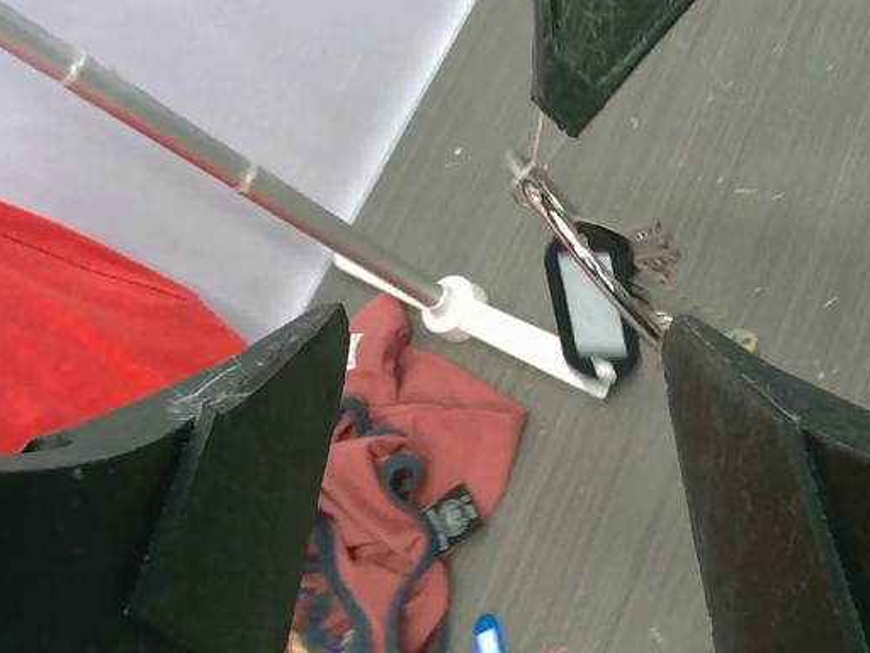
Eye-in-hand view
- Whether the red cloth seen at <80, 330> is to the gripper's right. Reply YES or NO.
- NO
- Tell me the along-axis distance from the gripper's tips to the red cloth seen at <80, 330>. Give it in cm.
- 14.7 cm
